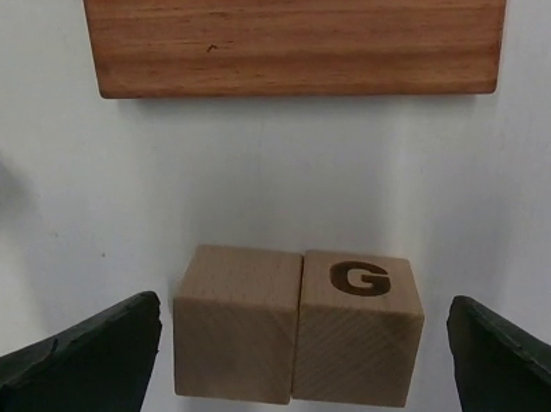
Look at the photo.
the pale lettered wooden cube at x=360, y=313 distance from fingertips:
0.026 m
